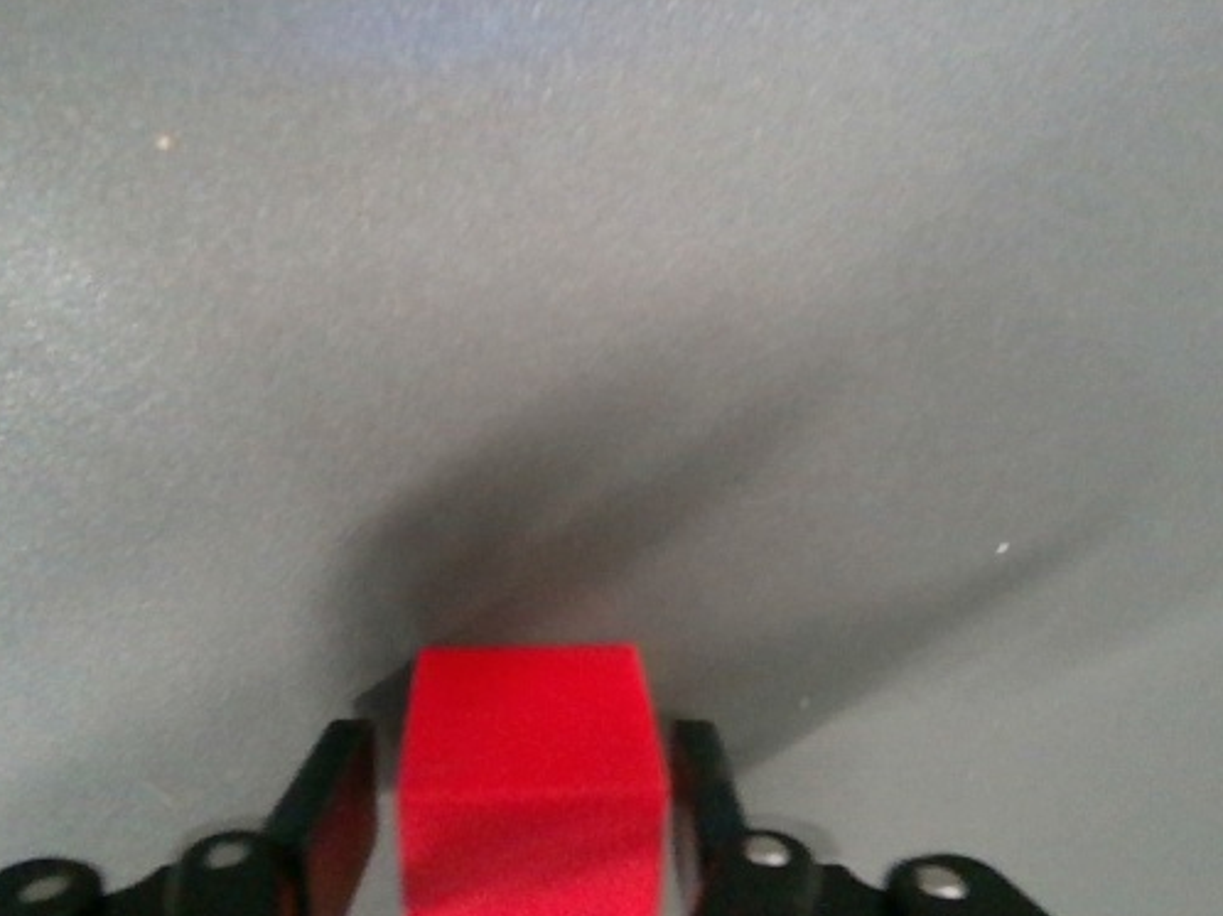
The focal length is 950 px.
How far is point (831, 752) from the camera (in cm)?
16.6
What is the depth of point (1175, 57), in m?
0.136
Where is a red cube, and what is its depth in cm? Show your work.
Position in the image: (534, 774)
Edges: (401, 821), (664, 812)
Apparent size = sqrt((664 - 401)^2 + (821 - 812)^2) = 263 px
True size ≈ 3.6 cm
Depth = focal length * true size / apparent size = 950 * 3.6 / 263 = 13.0 cm
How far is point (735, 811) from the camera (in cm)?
12.8
